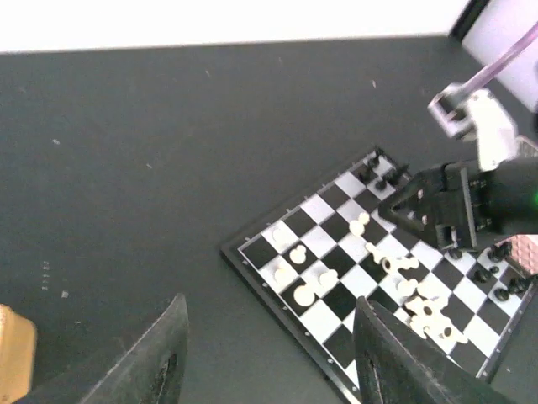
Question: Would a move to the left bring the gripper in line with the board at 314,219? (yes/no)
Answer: no

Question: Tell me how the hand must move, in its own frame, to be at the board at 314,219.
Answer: 4.8 centimeters right; 11.5 centimeters down; 27.7 centimeters forward

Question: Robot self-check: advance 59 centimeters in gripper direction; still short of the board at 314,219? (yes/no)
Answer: no

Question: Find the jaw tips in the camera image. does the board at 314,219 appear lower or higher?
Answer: higher

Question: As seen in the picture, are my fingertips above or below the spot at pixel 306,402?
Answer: above

